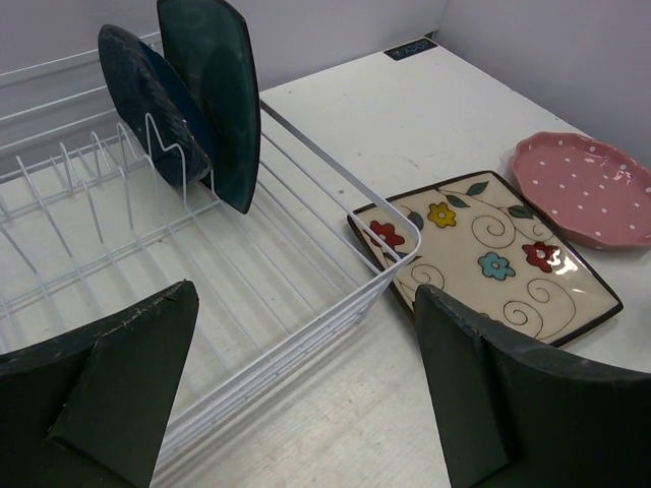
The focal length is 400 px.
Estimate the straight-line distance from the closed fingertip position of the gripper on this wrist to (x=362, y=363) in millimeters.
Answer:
225

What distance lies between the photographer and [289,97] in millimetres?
574

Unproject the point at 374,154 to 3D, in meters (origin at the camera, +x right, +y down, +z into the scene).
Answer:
(0.074, -0.121, 0.517)

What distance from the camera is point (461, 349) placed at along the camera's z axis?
10.1cm

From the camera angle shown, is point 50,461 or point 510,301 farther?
point 510,301

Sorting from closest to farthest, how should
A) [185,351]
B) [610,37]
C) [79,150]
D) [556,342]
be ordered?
[185,351] < [556,342] < [79,150] < [610,37]

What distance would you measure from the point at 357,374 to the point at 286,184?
0.757 ft

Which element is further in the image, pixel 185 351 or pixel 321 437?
pixel 321 437

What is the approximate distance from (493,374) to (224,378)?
289mm

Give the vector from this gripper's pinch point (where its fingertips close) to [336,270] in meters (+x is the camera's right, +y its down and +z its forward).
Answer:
(0.024, 0.007, 0.257)

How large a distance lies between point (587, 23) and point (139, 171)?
2.123 feet

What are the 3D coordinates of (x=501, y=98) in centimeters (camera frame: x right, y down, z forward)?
(29.1, -23.7, 62.6)

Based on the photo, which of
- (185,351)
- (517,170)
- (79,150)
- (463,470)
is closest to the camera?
(463,470)

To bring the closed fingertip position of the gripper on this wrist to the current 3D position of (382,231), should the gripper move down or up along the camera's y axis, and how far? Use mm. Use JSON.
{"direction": "up", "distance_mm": 34}

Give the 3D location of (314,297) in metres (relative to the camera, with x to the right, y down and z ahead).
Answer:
(-0.003, 0.048, 0.386)

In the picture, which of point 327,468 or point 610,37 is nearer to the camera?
point 327,468

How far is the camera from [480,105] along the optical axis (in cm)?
60.8

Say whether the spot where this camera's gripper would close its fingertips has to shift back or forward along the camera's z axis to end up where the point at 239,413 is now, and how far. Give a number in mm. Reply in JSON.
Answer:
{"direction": "forward", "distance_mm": 169}

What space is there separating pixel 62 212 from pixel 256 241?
0.207 metres

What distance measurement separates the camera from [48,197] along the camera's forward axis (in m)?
0.420

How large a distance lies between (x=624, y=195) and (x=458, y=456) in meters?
0.542

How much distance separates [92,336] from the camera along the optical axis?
0.093 metres

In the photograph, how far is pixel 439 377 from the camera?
0.118 m

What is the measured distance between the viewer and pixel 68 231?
40.3 cm

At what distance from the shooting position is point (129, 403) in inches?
3.95

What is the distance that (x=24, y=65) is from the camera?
1.290 feet
